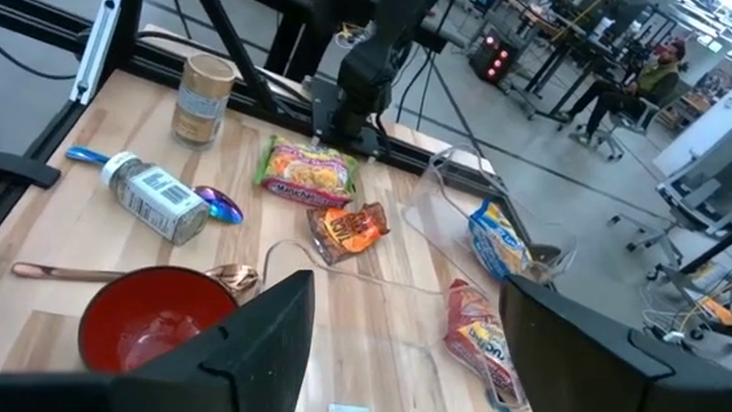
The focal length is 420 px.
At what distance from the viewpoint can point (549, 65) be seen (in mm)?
5187

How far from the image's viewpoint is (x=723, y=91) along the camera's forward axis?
4548mm

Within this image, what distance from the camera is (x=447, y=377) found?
0.493 metres

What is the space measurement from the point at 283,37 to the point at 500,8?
4.997 metres

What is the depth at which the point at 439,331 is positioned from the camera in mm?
542

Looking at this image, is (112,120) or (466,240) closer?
(112,120)

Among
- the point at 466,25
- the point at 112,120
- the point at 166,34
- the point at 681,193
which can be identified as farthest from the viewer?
the point at 466,25

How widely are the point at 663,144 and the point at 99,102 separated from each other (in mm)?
6198

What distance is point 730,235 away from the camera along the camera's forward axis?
10.005 feet

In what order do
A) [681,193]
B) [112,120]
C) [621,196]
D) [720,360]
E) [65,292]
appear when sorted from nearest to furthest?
1. [65,292]
2. [112,120]
3. [720,360]
4. [681,193]
5. [621,196]

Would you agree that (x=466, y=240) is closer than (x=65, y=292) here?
No

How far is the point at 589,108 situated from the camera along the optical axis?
17.456ft

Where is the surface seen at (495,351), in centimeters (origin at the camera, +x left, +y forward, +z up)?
(-15.8, 50.8, -17.8)

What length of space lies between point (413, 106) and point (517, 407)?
3.227 meters

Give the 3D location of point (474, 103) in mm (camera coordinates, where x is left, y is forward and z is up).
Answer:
(-1133, 4420, 1062)

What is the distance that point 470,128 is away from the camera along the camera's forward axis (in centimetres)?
379.9

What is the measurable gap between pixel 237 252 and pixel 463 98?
13.725 ft

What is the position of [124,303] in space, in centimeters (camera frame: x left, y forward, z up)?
(18.6, 32.3, -7.5)

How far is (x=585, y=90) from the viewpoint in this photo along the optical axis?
5.433 m

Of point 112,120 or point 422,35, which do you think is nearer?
point 112,120

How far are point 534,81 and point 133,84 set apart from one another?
5506mm

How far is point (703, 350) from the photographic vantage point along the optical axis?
9.011ft

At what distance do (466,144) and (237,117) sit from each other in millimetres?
3041
